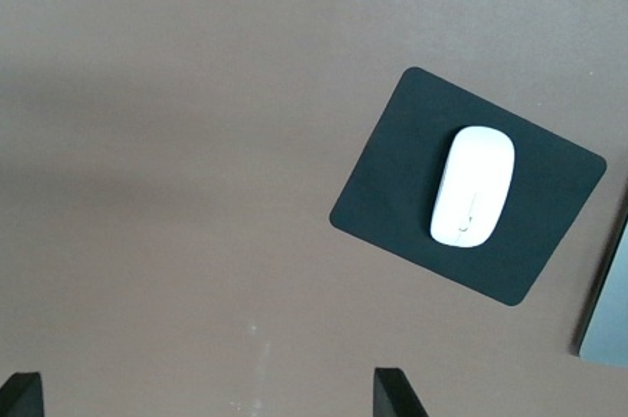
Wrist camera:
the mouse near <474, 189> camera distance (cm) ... 48.2
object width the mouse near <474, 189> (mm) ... 59
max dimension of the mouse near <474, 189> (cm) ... 10.9
